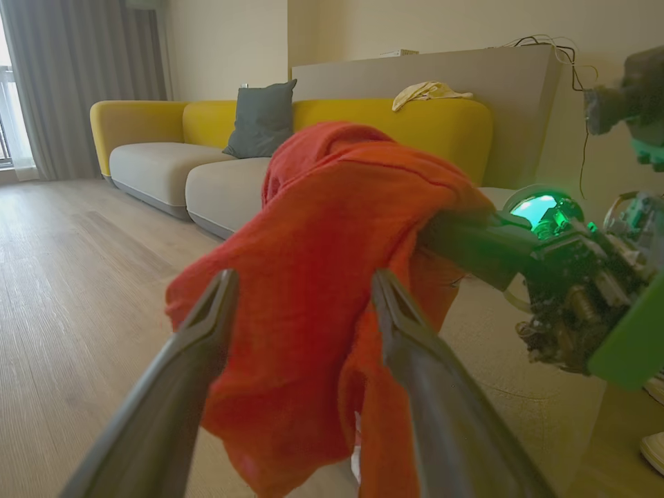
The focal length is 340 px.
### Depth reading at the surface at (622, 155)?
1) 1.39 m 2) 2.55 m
1) 1.39 m

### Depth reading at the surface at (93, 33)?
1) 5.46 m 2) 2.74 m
2) 2.74 m

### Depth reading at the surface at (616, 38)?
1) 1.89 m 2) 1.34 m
2) 1.34 m

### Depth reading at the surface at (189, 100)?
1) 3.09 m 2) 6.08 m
1) 3.09 m

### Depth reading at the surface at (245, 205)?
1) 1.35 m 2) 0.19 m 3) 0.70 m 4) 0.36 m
1) 1.35 m

